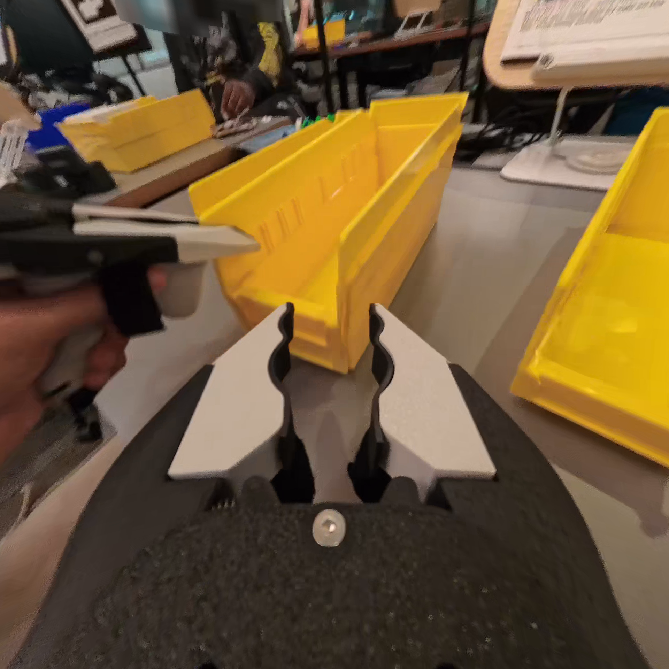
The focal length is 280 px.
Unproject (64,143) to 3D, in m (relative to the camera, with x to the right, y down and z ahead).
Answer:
(-1.002, -0.710, 1.041)

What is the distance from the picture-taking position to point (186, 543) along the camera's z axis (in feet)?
0.16

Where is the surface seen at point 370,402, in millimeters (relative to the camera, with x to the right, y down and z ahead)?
(28, 52, 215)

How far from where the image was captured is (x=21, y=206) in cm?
13.0

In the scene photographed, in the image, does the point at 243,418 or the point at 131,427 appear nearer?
the point at 243,418

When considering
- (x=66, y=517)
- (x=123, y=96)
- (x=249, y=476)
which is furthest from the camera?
(x=123, y=96)

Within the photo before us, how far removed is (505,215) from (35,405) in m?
0.47

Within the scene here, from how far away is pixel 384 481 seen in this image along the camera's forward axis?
17.7 cm

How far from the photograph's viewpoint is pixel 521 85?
33.1 centimetres

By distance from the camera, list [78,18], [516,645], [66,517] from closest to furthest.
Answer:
[516,645] < [66,517] < [78,18]

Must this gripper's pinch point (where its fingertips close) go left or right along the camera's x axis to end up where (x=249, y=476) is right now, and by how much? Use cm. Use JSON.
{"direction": "left", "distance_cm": 1.9}

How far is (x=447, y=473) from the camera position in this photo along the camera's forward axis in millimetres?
62

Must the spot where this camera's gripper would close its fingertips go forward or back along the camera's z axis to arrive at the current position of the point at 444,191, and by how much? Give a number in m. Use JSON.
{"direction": "forward", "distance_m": 0.271}

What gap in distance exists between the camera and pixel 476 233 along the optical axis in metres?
0.34

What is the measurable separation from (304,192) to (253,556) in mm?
269

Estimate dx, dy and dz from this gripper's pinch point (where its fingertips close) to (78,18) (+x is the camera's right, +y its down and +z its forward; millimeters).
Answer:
(-1078, -1317, 1032)

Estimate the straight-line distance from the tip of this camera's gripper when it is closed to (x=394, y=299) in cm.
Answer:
14.9

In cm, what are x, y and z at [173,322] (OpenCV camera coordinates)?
(-18.1, -1.3, 31.5)

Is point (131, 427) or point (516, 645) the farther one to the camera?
point (131, 427)

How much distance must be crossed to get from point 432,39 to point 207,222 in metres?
2.42

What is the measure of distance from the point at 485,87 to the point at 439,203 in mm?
2492

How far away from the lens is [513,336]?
23.5cm

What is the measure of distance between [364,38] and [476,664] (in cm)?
318.8

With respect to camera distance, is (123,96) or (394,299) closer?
(394,299)

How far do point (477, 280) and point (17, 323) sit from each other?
13.11 inches

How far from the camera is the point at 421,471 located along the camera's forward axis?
6.4cm

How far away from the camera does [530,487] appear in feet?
0.19
